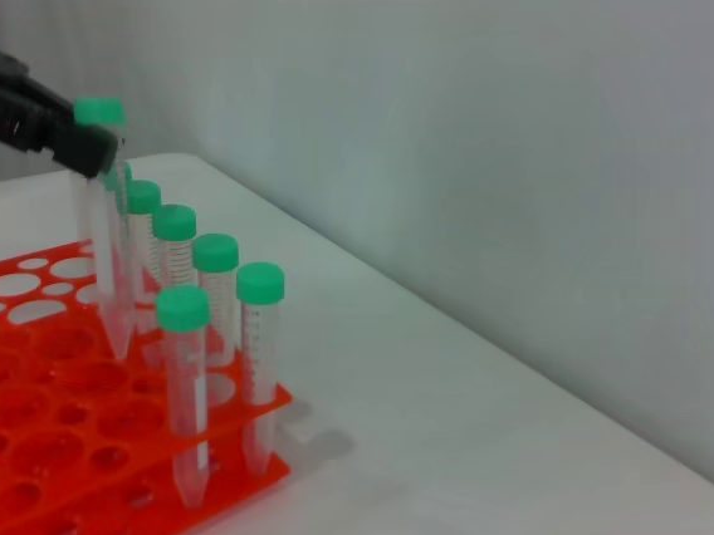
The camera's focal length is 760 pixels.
At which pixel can you see a rack, and how far away, in cm? Answer: <44, 448>, 31.8 cm
How far is the spot at pixel <206, 214> from where the picture was taken? (Unit: cm) Just the number. Answer: 62.9
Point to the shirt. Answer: no shirt visible
